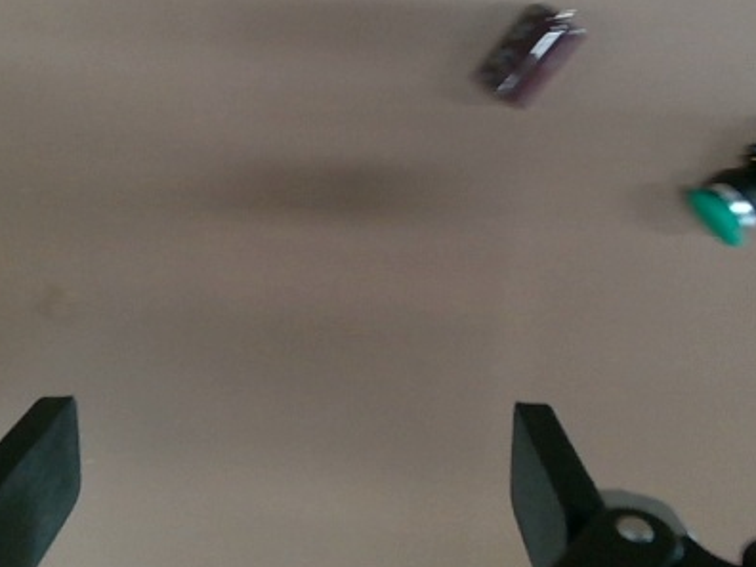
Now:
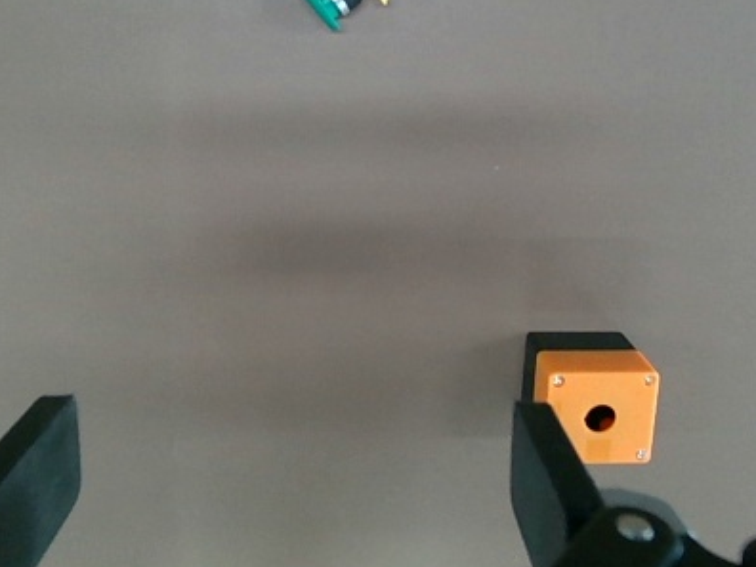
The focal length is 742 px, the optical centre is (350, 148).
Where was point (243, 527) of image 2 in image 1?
out of view
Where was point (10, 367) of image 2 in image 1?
[288, 559]
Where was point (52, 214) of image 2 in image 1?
[356, 410]
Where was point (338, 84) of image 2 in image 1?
[704, 291]
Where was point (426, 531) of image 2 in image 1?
out of view
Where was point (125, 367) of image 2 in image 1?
[414, 566]
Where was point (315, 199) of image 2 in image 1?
[656, 409]
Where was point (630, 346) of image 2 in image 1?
out of view
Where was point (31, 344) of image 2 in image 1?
[314, 538]
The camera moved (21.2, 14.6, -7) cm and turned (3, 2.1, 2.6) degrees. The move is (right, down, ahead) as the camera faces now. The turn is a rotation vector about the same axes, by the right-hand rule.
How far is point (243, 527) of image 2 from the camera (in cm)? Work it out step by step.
Same point in image 1: out of view, so can't triangulate
Estimated depth ≈ 59.4 cm
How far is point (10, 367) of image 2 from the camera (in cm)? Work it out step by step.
Same point in image 1: (288, 559)
Lens distortion: small
With the camera's turn undone = (288, 559) rotated by (-3, -2.1, -2.6) degrees = (278, 616)
Parallax in x = 278 - 10 = 268 px
Pixels from centre = 278 - 350 = -72 px
Depth = (focal length × move right - pixels from centre × move ahead) / parallax = (742 × 21.2 - (-72) × (-7)) / 268 = (15730.4 - 504) / 268 = 15226.4 / 268 = 56.8 cm
